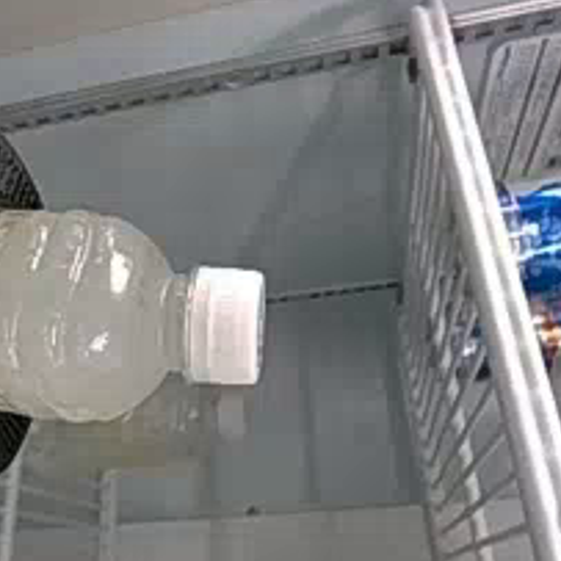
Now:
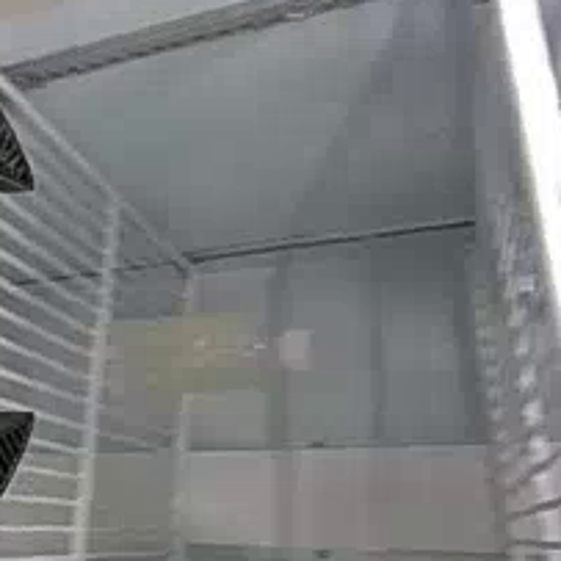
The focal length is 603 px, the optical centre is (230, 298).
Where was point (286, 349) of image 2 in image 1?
[220, 418]
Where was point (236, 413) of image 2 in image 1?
[167, 480]
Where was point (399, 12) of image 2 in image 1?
[334, 85]
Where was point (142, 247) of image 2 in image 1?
hidden
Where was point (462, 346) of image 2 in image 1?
[393, 406]
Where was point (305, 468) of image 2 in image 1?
[240, 538]
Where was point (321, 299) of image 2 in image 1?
hidden
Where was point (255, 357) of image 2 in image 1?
[190, 427]
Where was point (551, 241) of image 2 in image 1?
[499, 323]
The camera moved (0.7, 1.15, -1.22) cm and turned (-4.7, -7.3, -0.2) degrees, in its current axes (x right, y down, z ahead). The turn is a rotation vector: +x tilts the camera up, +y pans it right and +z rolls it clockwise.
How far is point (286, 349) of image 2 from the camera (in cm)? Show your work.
Same point in image 1: (220, 418)
Lens distortion: small
Without the rotation = (220, 418) rotated by (4.7, 7.3, 0.2) degrees = (296, 368)
Parallax in y = 368 - 349 = 19 px
Pixels from centre = 368 - 298 = 70 px
Depth = (focal length * move down - pixels from centre * move ahead) / parallax = (603 * 1.15 - 70 * (-1.22)) / 19 = (693.45 - (-85.4)) / 19 = 778.85 / 19 = 41.0 cm
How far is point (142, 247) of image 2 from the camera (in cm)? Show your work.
Same point in image 1: hidden, so can't triangulate
Depth: about 57.1 cm
